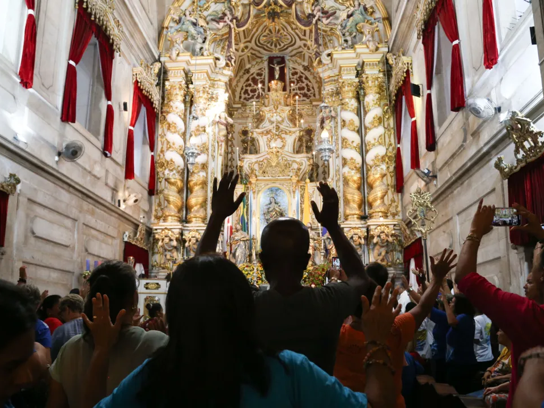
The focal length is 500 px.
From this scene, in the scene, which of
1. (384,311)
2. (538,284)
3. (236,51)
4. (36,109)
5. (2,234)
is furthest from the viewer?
(236,51)

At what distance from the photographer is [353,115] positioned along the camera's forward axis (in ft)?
49.4

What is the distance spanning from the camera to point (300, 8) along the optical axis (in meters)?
16.5

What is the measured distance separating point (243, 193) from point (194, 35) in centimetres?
1433

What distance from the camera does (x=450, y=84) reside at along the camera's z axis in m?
10.3

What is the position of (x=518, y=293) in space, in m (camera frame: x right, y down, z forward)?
(3.28, 1.19, 6.68)

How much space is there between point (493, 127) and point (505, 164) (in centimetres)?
101

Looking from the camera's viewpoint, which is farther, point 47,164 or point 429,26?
point 429,26

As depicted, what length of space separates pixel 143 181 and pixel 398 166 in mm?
7169

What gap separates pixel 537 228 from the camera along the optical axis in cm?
246

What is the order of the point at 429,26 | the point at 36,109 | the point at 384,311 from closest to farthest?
the point at 384,311 → the point at 36,109 → the point at 429,26

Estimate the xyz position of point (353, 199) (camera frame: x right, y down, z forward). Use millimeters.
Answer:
(2362, -123, 14475)

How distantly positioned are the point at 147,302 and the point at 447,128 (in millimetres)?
6978

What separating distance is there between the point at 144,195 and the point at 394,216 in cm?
709

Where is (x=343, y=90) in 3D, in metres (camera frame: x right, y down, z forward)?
(2.18, -3.43, 15.23)

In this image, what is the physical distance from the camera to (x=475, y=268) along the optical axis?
2206mm

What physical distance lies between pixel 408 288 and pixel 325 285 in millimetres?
1826

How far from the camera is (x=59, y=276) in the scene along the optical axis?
9.10 meters

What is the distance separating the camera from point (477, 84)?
8.40 meters

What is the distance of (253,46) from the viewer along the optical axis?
60.2ft

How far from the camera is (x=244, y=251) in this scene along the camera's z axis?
1442 centimetres

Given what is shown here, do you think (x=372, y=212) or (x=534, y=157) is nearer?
(x=534, y=157)

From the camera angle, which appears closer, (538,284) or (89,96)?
(538,284)
